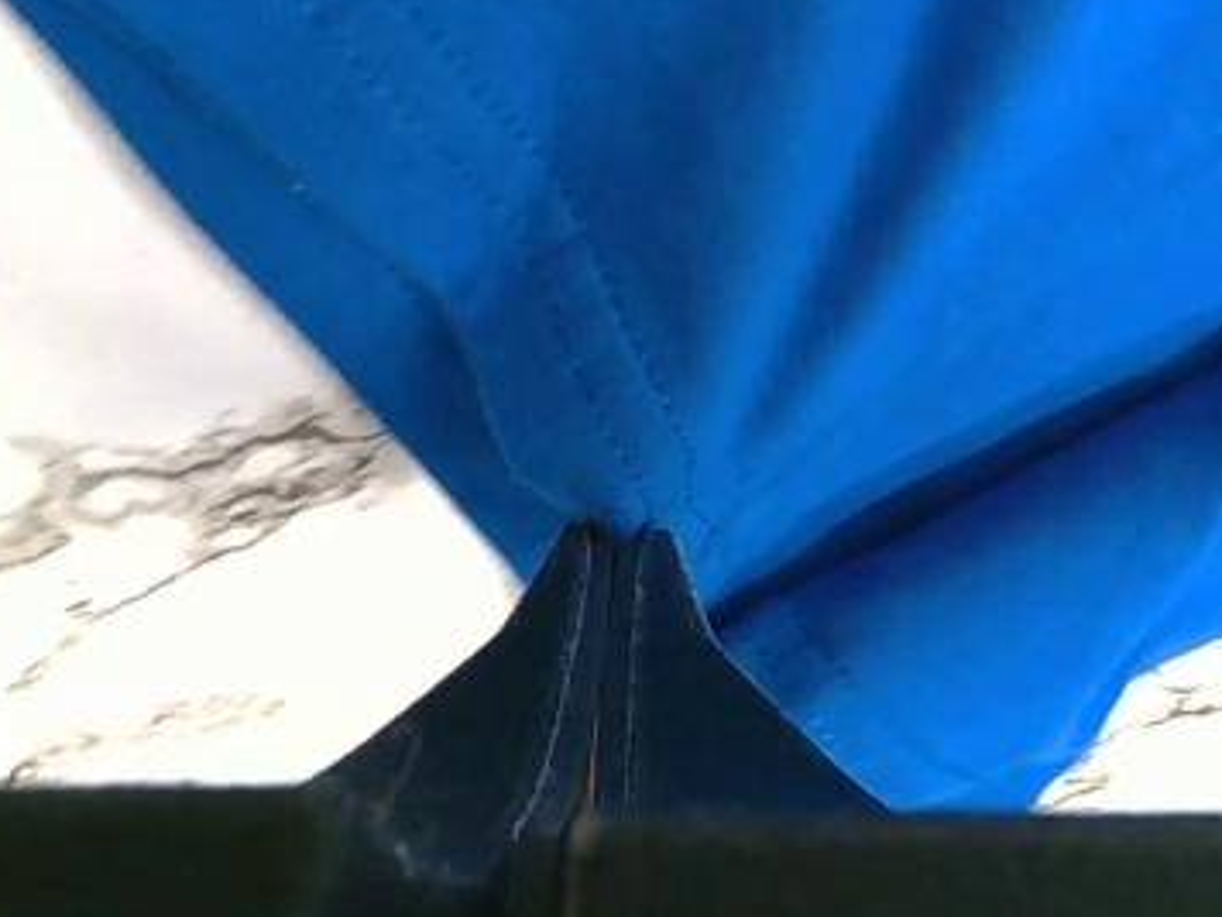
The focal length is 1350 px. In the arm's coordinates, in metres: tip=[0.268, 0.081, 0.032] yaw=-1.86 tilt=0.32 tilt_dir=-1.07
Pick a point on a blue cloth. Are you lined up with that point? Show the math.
Blue cloth: at (1017, 80)
Going straight down, the gripper lands at: (609, 499)
Offset right in the image ≈ 0.045 m
Offset up in the image ≈ 0.046 m
Image right, in the arm's axes = (cos(yaw), sin(yaw)) = (cos(-1.86), sin(-1.86)) = (-0.285, -0.958)
Image up, in the arm's axes = (-sin(yaw), cos(yaw)) = (0.958, -0.285)
Move = offset right × image right + offset up × image up = 0.045 × (-0.285, -0.958) + 0.046 × (0.958, -0.285) = (0.031, -0.056) m
Target = tip + move = (0.268, 0.081) + (0.031, -0.056) = (0.299, 0.025) m
Distance to move = √(0.031² + (-0.056)²) = 0.064 m
Lined up (within 0.02 m)? 0.064 ≥ 0.02, so no
